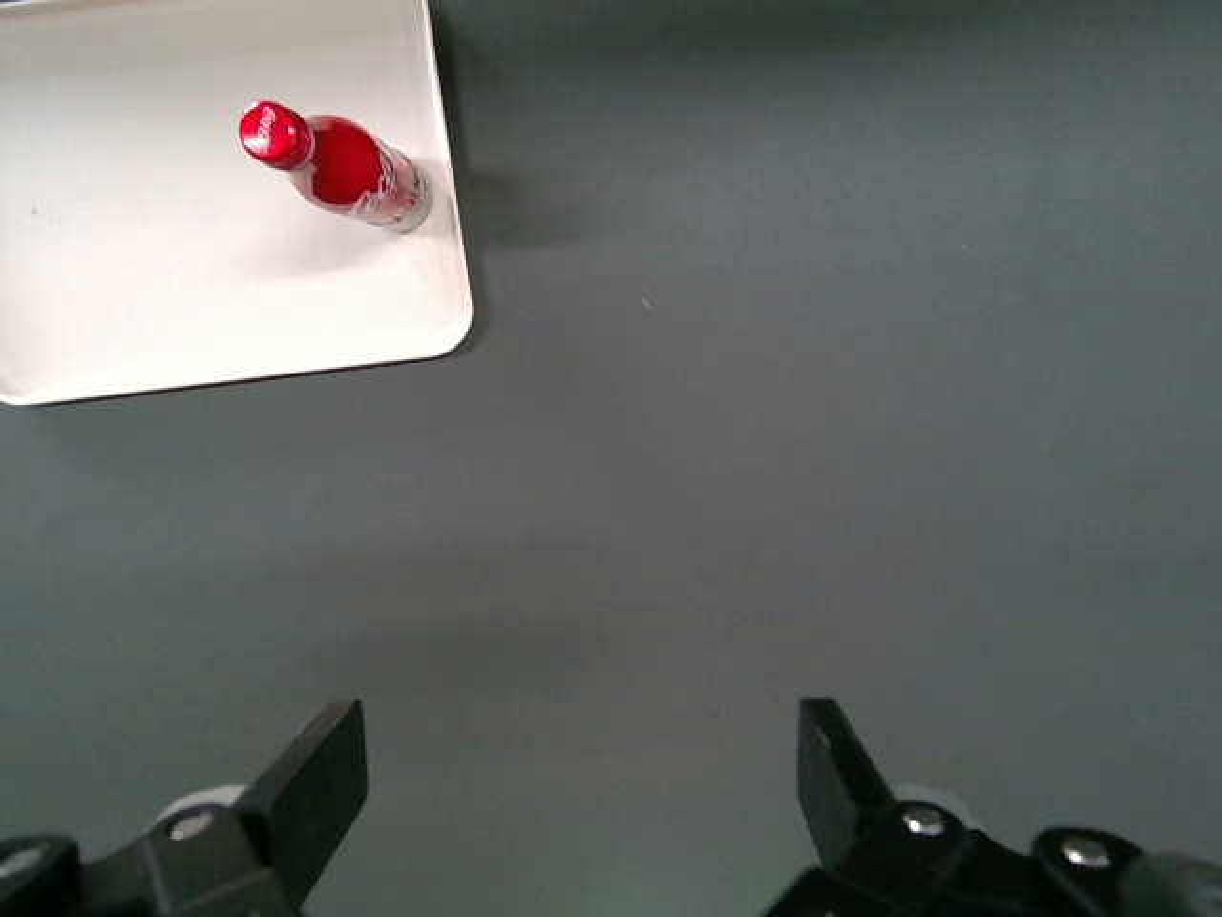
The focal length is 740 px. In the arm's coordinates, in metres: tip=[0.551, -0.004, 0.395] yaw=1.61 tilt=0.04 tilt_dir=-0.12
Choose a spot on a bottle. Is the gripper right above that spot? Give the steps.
Bottle: pixel (337, 163)
Going straight down, the gripper lands at: (612, 439)
Error right in the picture ≈ -0.138 m
Error up in the picture ≈ 0.172 m
Picture right, in the arm's axes = (cos(yaw), sin(yaw)) = (cos(1.61), sin(1.61)) = (-0.039, 0.999)
Picture up, in the arm's axes = (-sin(yaw), cos(yaw)) = (-0.999, -0.039)
Move = error right × picture right + error up × picture up = -0.138 × (-0.039, 0.999) + 0.172 × (-0.999, -0.039) = (-0.166, -0.145) m
Target = tip + move = (0.551, -0.004) + (-0.166, -0.145) = (0.385, -0.149) m
Distance to move = √((-0.166)² + (-0.145)²) = 0.220 m
Lined up (within 0.02 m)? 0.220 ≥ 0.02, so no
